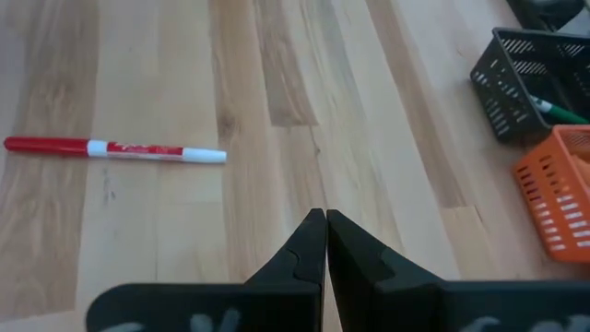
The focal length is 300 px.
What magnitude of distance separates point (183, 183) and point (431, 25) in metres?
0.33

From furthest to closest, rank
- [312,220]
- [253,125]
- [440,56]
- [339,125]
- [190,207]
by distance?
1. [440,56]
2. [339,125]
3. [253,125]
4. [190,207]
5. [312,220]

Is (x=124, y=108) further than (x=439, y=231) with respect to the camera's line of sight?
No

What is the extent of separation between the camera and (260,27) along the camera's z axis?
28.6 centimetres

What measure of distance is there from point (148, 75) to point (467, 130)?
0.30 m

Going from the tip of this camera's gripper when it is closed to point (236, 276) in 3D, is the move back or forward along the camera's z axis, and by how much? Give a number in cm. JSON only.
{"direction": "forward", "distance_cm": 8.6}

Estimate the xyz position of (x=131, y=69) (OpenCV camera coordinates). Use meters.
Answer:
(-0.130, -0.078, 0.236)

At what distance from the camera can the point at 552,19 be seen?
388 mm

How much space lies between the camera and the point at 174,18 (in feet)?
0.87

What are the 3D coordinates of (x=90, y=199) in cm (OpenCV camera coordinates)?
(-13.3, 2.1, 19.3)

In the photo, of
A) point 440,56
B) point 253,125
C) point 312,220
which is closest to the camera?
point 312,220

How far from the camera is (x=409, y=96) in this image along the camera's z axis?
0.968 feet

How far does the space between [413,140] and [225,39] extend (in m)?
0.19

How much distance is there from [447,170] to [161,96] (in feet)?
0.83

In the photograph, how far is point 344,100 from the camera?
274 millimetres

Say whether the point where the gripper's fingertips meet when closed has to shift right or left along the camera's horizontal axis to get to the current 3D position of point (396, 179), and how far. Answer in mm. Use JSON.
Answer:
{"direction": "right", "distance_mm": 75}

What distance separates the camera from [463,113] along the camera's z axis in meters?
0.30

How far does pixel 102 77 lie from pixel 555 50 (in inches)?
17.36

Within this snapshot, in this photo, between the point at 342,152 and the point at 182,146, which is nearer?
the point at 182,146

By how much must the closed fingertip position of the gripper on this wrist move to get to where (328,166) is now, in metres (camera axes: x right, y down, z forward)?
(0.016, -0.019, 0.134)

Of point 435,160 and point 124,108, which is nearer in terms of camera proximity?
point 124,108

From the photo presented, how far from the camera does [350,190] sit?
0.24 m

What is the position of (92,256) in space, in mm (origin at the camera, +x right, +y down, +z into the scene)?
(-124, 54, 181)

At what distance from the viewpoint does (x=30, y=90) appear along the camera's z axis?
0.21 meters

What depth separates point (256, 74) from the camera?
263 millimetres

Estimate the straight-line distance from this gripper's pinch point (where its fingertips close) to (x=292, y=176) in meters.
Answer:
0.12

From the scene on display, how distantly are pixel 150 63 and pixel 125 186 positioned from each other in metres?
0.11
